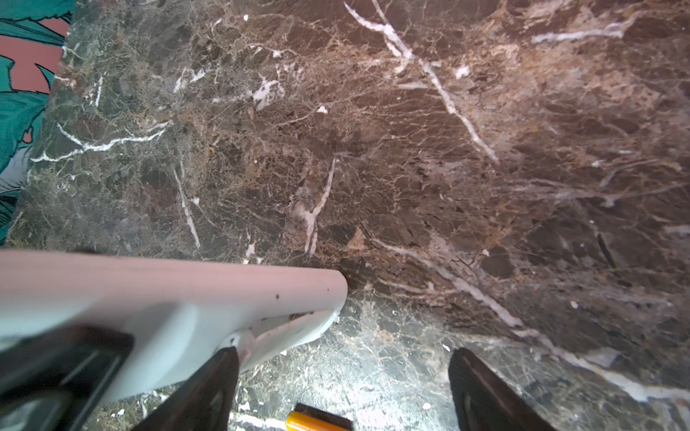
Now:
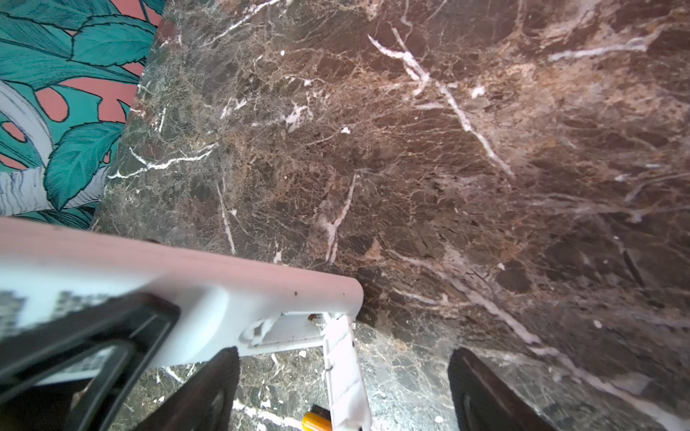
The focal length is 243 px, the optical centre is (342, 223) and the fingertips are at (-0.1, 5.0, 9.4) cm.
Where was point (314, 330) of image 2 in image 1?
[296, 330]
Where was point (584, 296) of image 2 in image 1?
[563, 278]
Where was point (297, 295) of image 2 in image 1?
[279, 297]
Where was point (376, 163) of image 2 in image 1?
[357, 146]
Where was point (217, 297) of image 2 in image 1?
[182, 315]
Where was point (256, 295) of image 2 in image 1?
[231, 306]
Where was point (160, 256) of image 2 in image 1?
[100, 272]
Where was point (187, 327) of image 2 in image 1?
[147, 354]
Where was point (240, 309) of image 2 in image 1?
[212, 324]
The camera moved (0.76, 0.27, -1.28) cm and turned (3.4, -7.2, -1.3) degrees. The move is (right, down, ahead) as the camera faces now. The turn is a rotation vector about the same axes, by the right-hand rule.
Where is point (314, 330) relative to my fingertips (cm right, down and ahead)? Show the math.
In image 1: (296, 330)
Lens distortion: small
Without the rotation = (296, 330) rotated by (-3.4, 7.2, 1.3) degrees = (324, 345)
Disparity in y = 345 - 330 = 15 px
Pixels from centre = 345 - 223 = 122 px
Depth = (focal length * move down - pixels from centre * move ahead) / disparity = (243 * 0.27 - 122 * (-1.28)) / 15 = (65.61 - (-156.16)) / 15 = 221.77 / 15 = 14.8 cm
Right of the camera: about -1.7 cm
Down from the camera: about 6.1 cm
Offset = (right, down, depth) - fingertips = (-1.7, 6.1, 14.8) - (-0.1, 5.0, 9.4) = (-1.6, 1.1, 5.4) cm
Would the fingertips close on that exact spot? no
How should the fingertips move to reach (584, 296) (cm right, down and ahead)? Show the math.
In image 1: (563, 278)
Lens distortion: small
Without the rotation = (563, 278) rotated by (-3.4, 7.2, 1.3) degrees = (629, 309)
Disparity in x = 629 - 584 = 45 px
Pixels from centre = 629 - 342 = 287 px
Depth = (focal length * move right - pixels from centre * move ahead) / disparity = (243 * 0.76 - 287 * (-1.28)) / 45 = (184.68 - (-367.36)) / 45 = 552.04 / 45 = 12.3 cm
Right of the camera: about 12.4 cm
Down from the camera: about 3.5 cm
Offset = (right, down, depth) - fingertips = (12.4, 3.5, 12.3) - (-0.1, 5.0, 9.4) = (12.5, -1.5, 2.9) cm
Would the fingertips close on that exact spot? no
